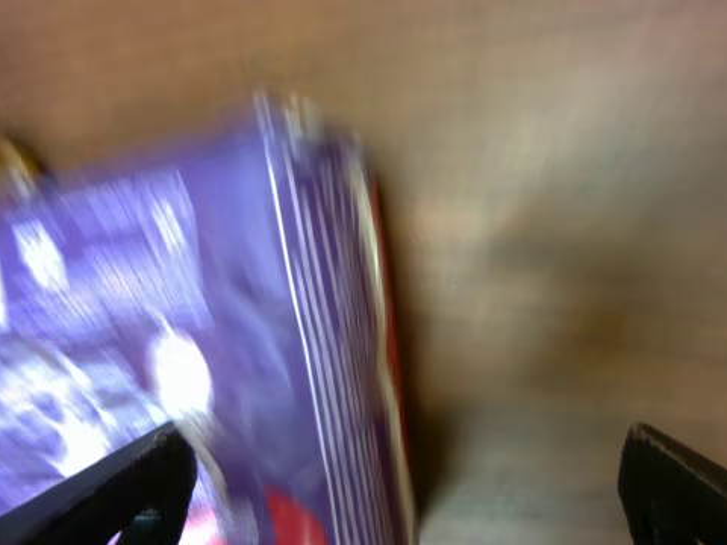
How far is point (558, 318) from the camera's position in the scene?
13.0 cm

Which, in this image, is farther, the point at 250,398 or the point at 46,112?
the point at 46,112

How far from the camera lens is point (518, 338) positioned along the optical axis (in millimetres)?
134

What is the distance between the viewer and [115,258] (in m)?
0.115

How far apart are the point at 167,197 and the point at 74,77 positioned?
110mm

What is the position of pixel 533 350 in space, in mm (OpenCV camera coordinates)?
(48, 22, 133)

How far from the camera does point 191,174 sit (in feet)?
0.346

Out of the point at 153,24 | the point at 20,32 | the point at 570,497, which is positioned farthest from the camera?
the point at 20,32

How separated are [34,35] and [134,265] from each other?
132 mm

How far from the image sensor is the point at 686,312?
0.119m

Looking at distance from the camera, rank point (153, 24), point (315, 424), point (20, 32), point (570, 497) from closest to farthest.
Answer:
point (315, 424) → point (570, 497) → point (153, 24) → point (20, 32)

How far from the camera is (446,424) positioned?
14.3cm

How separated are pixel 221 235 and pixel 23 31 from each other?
15.0cm

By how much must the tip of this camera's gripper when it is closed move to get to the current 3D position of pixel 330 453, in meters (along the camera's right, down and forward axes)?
(-0.015, 0.006, 0.015)

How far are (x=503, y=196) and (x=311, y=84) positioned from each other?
0.068 metres

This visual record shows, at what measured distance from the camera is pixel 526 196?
5.17 inches

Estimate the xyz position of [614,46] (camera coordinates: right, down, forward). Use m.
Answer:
(0.065, -0.059, 0.121)

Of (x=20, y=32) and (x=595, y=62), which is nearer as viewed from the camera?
(x=595, y=62)

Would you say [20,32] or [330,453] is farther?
[20,32]

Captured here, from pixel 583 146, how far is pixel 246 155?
3.38 inches

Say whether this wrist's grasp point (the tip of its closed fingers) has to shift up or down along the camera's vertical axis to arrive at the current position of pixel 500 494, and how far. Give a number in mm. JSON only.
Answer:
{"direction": "down", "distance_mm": 30}

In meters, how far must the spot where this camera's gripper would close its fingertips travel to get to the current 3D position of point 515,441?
0.057

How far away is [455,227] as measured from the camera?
0.455 feet

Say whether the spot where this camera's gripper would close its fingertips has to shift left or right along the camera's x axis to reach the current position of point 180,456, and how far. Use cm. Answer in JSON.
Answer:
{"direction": "left", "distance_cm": 4.2}

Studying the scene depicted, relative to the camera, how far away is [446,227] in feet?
0.458

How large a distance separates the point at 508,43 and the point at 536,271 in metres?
0.063

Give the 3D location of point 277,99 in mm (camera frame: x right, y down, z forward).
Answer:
(-26, -54, 155)
